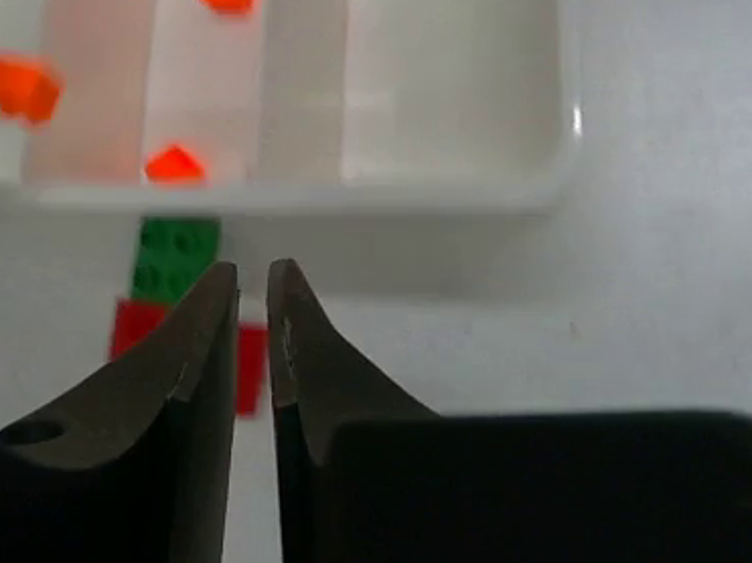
Q: After spinning the image half a turn, is the green brick seen at (177, 248) on the left-hand side?
A: no
Q: If the green brick seen at (177, 248) slid sideways at a constant speed, which way, left or right, would get it out of the photo sooner?
A: left
Q: If you pan a magnifier downward starting at the photo's top edge, which of the green brick seen at (177, 248) or the small orange lego seen at (19, 86) does it pass over first?
A: the small orange lego
